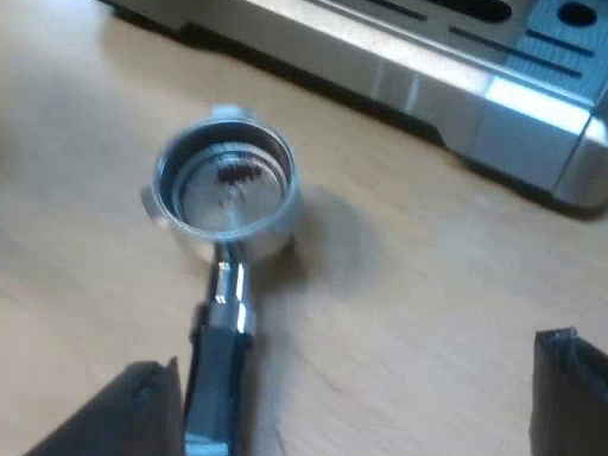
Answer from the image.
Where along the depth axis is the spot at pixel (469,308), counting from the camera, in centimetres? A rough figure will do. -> 33 cm
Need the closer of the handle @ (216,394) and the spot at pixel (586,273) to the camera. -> the handle @ (216,394)
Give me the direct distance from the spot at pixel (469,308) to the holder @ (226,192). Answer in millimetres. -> 121 mm
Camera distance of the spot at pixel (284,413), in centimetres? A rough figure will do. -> 31 cm
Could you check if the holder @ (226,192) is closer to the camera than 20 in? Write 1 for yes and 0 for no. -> 1
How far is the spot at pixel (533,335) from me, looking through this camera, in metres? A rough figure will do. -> 0.32 m
